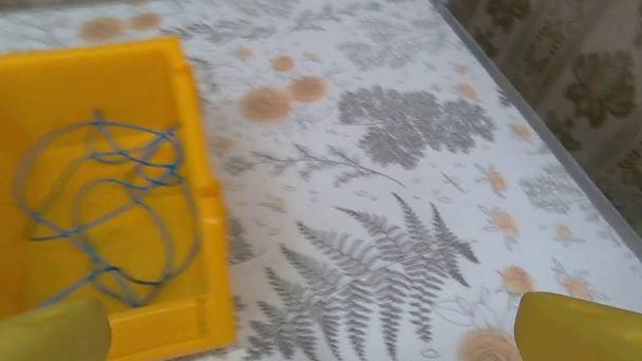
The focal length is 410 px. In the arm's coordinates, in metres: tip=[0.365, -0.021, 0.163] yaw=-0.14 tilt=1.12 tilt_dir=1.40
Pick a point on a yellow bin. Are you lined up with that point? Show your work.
Yellow bin: pixel (23, 95)
Where the gripper would land, going straight down: below the image
Gap right in the image ≈ -0.168 m
Gap up in the image ≈ 0.158 m
Image right, in the arm's axes = (cos(yaw), sin(yaw)) = (cos(-0.14), sin(-0.14)) = (0.990, -0.140)
Image up, in the arm's axes = (-sin(yaw), cos(yaw)) = (0.140, 0.990)
Move = gap right * image right + gap up * image up = -0.168 * (0.990, -0.140) + 0.158 * (0.140, 0.990) = (-0.144, 0.180) m
Goal = tip + move = (0.365, -0.021) + (-0.144, 0.180) = (0.221, 0.159) m
Length of the move = sqrt((-0.144)^2 + 0.180^2) = 0.231 m
Lined up (within 0.02 m)? 0.231 >= 0.02, so no
